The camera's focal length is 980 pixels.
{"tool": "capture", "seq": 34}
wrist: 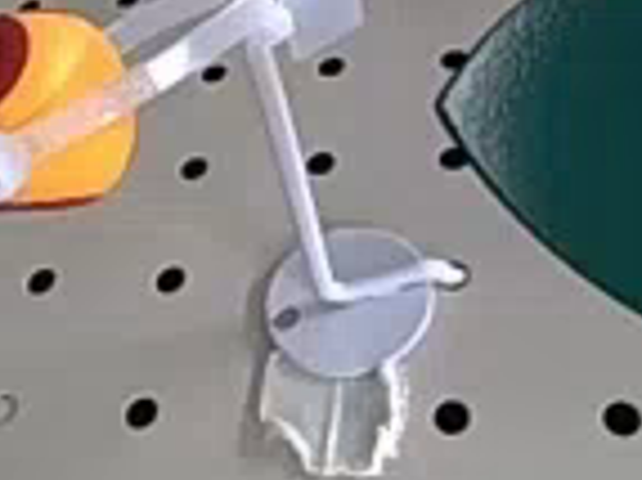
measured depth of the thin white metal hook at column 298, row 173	16.0 centimetres.
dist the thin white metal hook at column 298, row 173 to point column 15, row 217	8.9 centimetres.
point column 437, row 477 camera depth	17.2 centimetres.
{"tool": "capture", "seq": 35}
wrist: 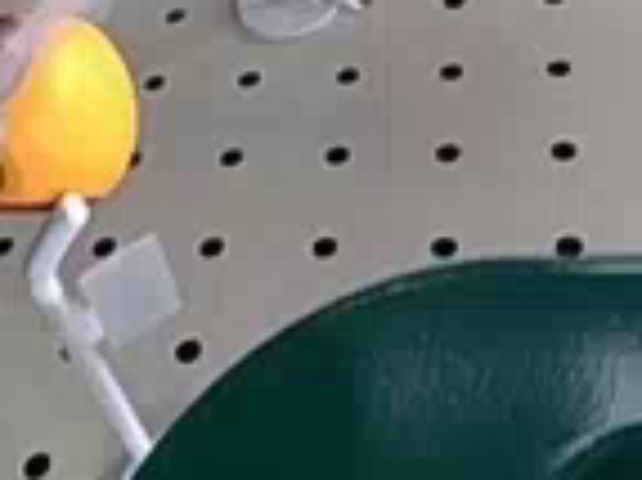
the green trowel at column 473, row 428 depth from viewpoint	11.2 centimetres.
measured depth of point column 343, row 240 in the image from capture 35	24.2 centimetres.
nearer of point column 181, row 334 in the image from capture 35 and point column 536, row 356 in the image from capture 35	Point column 536, row 356 in the image from capture 35.
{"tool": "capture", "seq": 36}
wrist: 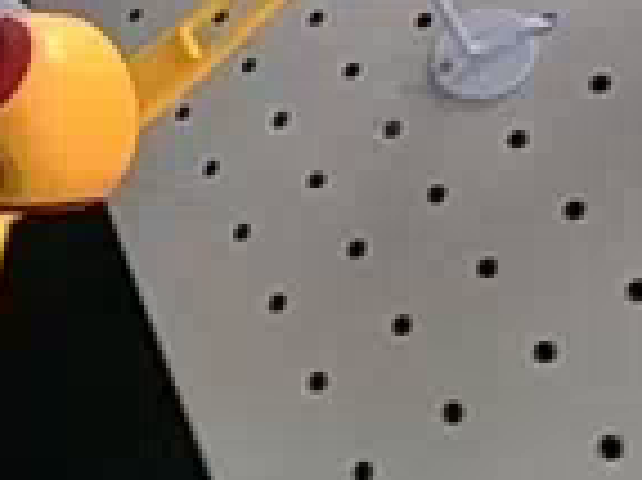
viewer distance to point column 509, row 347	26.6 centimetres.
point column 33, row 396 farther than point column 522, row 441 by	7.9 centimetres.
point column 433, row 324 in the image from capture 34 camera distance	18.8 centimetres.
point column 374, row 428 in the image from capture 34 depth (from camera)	17.8 centimetres.
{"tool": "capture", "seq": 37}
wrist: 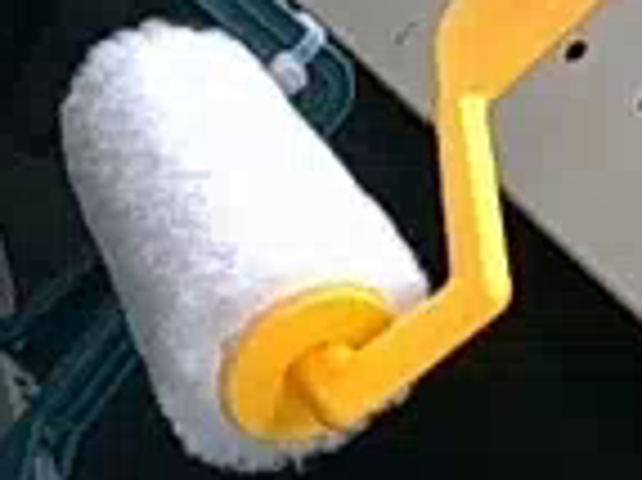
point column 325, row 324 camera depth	13.3 centimetres.
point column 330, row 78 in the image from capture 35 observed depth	27.4 centimetres.
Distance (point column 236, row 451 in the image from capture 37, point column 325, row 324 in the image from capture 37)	2.2 centimetres.
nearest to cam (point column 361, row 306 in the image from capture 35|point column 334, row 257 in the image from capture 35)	Point column 361, row 306 in the image from capture 35.
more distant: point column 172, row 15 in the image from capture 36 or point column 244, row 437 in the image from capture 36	Point column 172, row 15 in the image from capture 36.
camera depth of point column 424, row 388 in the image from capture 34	18.1 centimetres.
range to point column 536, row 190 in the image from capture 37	24.4 centimetres.
